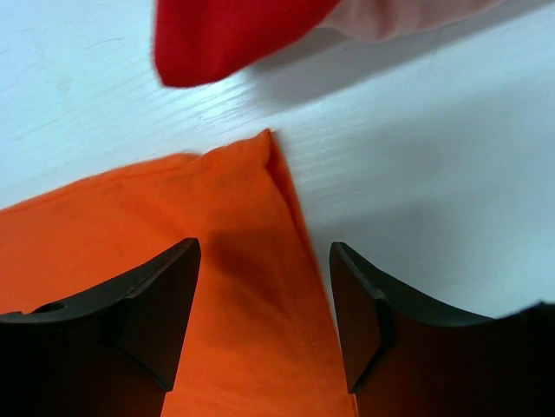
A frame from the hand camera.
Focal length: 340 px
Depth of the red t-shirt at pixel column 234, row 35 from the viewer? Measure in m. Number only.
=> 0.082
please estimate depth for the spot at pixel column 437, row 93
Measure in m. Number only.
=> 0.131
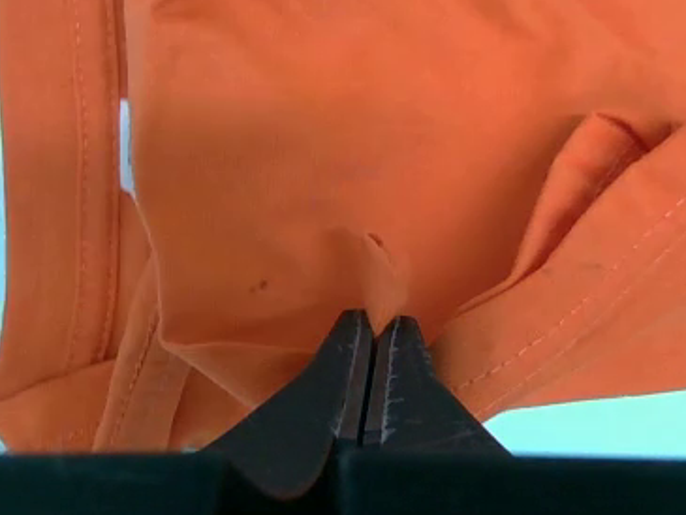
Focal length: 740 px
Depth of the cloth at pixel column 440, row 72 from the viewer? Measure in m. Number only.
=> 0.198
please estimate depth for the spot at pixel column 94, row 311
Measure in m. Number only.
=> 0.214
